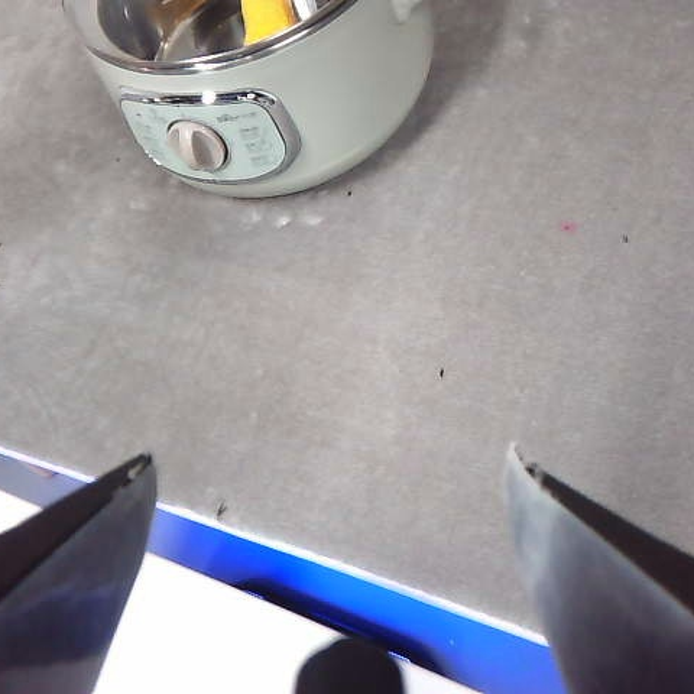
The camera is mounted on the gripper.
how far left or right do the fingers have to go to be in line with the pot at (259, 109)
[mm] Just about 49 mm to the left.
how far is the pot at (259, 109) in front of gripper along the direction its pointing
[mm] Roughly 306 mm.
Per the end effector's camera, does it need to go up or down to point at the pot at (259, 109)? The gripper should go up.
